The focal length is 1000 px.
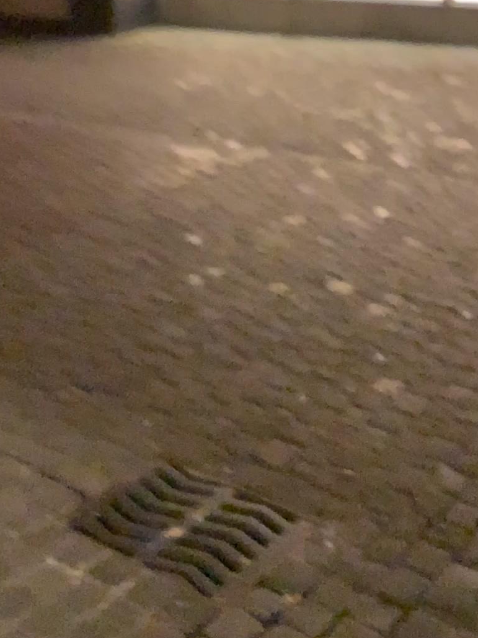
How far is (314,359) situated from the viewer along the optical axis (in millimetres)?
3105

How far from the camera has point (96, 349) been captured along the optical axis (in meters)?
3.23

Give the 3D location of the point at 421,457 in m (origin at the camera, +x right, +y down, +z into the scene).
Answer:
(0.47, 0.35, 2.61)

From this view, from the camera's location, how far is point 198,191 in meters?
4.62

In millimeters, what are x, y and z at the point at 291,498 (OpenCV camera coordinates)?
(129, 433, 2499)

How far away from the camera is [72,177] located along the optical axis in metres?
4.88

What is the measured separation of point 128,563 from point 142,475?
362 mm

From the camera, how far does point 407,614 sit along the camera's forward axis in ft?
6.89

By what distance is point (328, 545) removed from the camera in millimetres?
2321

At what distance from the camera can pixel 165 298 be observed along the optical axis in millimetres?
3557

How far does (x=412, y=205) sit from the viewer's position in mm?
4335

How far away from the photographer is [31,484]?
2.58 meters

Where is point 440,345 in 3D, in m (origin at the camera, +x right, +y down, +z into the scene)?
(0.63, 0.08, 3.14)

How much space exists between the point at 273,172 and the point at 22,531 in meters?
2.80
